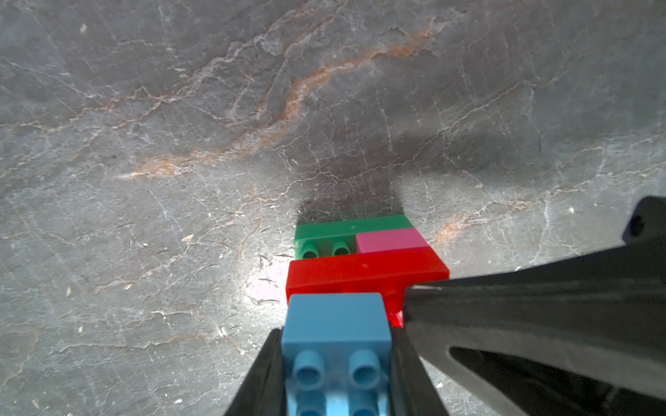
### Check which of the point at (x=79, y=157) and the point at (x=490, y=340) is farther from the camera.
My answer is the point at (x=79, y=157).

### Camera-to-point at (x=328, y=231) range?
I'd say 0.15 m.

### Guess how far the point at (x=324, y=89) is from the lens.
I'd say 0.13 m.

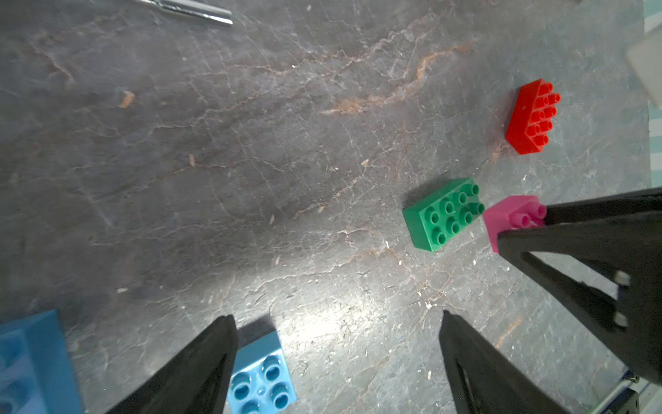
### Check which of the point at (x=520, y=147) and the point at (x=180, y=159) is farther from the camera.
My answer is the point at (x=520, y=147).

### Camera-to-point at (x=410, y=29) range?
I'd say 0.19 m.

### Guess how far the point at (x=347, y=396) is from the lens.
I'd say 0.16 m.

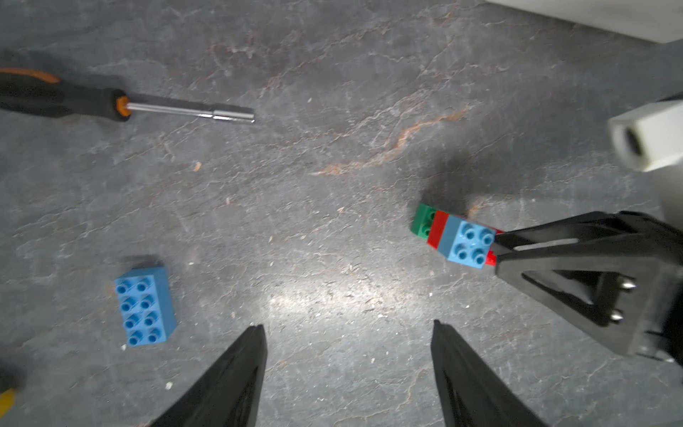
### Camera-to-point at (x=84, y=203) range?
I'd say 0.21 m.

### Guess how far the point at (x=446, y=111) is from the lens.
I'd say 0.25 m.

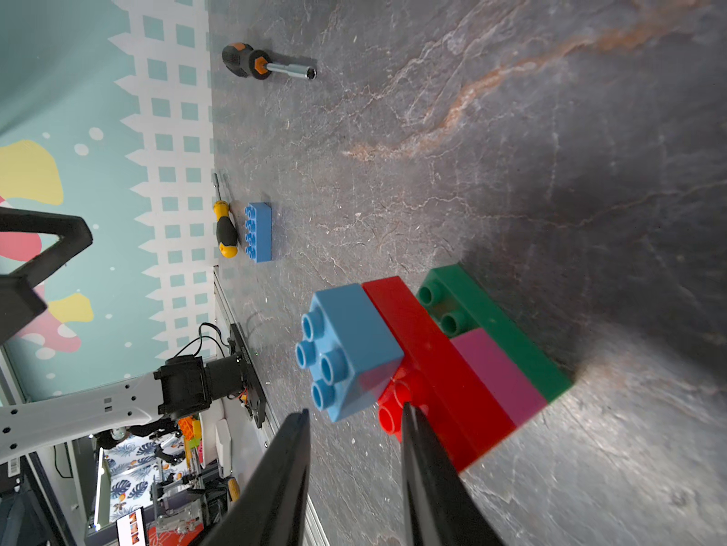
### Camera-to-point at (x=454, y=411) range?
I'd say 0.09 m.

### Guess how far the point at (x=556, y=497) is from the lens.
I'd say 0.13 m.

